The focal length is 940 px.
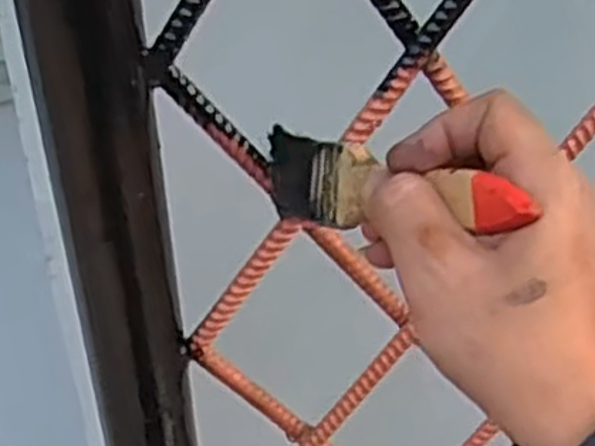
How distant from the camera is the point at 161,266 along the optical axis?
464 millimetres

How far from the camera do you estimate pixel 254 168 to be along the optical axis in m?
0.440

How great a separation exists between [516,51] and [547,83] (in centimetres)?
2.7

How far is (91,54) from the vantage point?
389 millimetres

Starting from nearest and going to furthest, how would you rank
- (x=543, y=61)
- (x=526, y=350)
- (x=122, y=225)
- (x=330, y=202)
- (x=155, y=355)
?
(x=526, y=350) < (x=330, y=202) < (x=122, y=225) < (x=155, y=355) < (x=543, y=61)

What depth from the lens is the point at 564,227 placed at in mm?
285

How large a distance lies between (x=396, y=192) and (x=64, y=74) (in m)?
0.159

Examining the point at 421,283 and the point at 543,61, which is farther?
the point at 543,61

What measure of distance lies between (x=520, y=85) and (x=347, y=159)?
0.239m

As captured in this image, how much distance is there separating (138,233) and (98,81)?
7.9 cm

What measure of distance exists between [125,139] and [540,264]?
0.669ft

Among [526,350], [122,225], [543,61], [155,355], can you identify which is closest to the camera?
[526,350]

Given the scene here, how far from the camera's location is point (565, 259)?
283 millimetres

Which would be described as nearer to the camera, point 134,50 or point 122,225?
point 134,50

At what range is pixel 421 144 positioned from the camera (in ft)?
1.047

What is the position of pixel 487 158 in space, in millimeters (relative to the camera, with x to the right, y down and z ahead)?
(64, -22, 312)

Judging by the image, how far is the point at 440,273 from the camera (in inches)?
11.39

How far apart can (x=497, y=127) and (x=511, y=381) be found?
83mm

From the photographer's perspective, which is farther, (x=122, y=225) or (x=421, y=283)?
(x=122, y=225)

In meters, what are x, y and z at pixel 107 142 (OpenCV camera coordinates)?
(-0.081, -0.035, 0.411)

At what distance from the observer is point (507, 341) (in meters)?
0.282

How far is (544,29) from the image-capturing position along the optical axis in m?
0.544

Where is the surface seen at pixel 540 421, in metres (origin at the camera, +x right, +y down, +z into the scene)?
(0.074, 0.060, 0.282)
